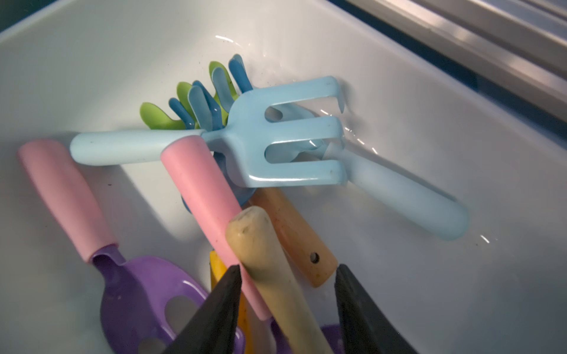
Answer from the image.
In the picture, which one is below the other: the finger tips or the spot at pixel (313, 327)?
the spot at pixel (313, 327)
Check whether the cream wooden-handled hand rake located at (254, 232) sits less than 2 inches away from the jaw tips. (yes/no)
yes
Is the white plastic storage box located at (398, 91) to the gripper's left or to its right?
right
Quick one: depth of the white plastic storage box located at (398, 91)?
approx. 5.1 inches
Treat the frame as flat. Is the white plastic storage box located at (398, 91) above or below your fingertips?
above
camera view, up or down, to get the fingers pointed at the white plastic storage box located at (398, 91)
up
